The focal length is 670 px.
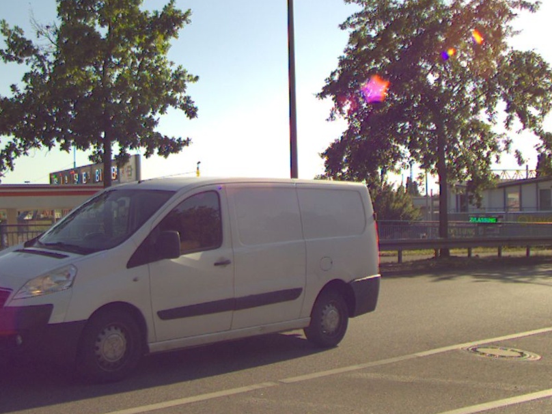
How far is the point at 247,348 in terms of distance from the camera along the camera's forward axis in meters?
7.64

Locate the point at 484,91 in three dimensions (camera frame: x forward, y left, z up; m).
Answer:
(21.00, -5.90, 3.19)

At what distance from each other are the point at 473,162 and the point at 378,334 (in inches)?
568

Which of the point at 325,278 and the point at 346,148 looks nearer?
the point at 325,278

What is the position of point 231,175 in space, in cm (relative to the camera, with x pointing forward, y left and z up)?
(805, 54, 36)

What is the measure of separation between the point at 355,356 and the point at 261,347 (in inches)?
40.2

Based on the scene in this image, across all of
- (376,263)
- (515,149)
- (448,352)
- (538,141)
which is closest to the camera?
(448,352)

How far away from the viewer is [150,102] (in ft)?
49.5

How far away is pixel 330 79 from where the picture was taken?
73.1ft

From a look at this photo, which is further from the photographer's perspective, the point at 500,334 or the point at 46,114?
the point at 46,114

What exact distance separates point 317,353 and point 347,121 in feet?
52.1

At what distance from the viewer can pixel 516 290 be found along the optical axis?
47.9ft

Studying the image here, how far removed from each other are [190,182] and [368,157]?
1355 centimetres

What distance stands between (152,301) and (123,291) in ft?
0.92

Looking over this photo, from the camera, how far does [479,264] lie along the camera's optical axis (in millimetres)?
21348

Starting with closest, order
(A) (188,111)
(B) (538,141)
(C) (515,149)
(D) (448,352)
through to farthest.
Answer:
(D) (448,352) < (A) (188,111) < (C) (515,149) < (B) (538,141)

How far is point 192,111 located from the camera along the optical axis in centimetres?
1399

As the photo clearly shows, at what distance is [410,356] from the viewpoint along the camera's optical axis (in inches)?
298

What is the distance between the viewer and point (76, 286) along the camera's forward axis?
6.35 metres

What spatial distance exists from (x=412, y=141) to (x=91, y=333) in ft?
52.1

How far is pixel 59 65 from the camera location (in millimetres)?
11648

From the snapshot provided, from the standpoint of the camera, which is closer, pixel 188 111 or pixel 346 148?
pixel 188 111

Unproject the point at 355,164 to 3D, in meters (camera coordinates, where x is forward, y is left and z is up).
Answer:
(21.89, -2.39, 1.26)
